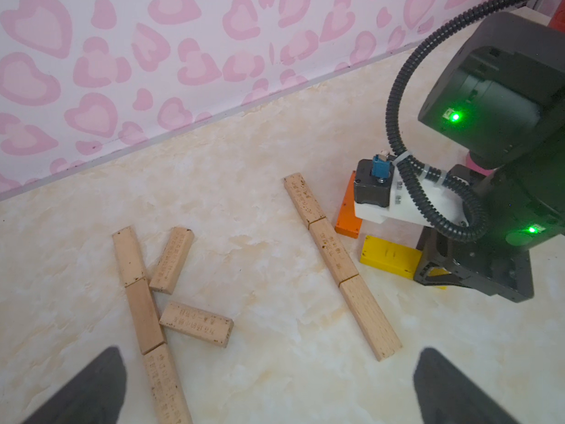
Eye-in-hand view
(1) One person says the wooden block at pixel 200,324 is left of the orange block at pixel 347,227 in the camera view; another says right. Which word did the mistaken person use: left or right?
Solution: right
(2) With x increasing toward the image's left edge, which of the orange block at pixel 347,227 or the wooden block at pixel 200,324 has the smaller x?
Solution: the orange block
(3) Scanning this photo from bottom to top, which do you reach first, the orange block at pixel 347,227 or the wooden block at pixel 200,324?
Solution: the wooden block
